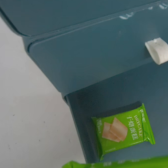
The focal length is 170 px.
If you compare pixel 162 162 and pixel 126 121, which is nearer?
pixel 162 162

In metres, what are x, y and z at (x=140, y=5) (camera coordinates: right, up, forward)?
(0.040, 0.051, 0.110)

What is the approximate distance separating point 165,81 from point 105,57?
14.6cm

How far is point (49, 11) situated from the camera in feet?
0.321

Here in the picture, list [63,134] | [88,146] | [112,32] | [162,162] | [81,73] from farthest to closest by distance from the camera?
[63,134] → [88,146] → [81,73] → [112,32] → [162,162]

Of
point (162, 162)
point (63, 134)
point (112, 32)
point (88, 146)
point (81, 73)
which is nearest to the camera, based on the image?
point (162, 162)

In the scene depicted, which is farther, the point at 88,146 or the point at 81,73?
the point at 88,146

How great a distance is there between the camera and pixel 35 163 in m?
0.235

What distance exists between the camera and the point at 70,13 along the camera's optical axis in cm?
10.2

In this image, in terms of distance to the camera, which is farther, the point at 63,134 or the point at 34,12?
the point at 63,134

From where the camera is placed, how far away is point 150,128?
21.5 centimetres

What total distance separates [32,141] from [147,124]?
158 mm

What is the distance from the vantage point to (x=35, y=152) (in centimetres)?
24.1

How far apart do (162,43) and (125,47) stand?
37 millimetres

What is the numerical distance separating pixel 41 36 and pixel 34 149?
0.176m

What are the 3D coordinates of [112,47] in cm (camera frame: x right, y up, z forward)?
(2.5, 2.8, 13.9)

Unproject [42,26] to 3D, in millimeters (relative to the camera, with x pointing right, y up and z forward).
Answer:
(-21, 30, 105)

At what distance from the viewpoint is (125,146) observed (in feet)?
0.685

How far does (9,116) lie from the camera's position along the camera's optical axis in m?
0.267

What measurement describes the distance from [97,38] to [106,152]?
5.84 inches

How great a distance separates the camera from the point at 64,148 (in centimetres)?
23.6

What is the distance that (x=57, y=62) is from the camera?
133 mm

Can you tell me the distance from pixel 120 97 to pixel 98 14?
0.158 metres
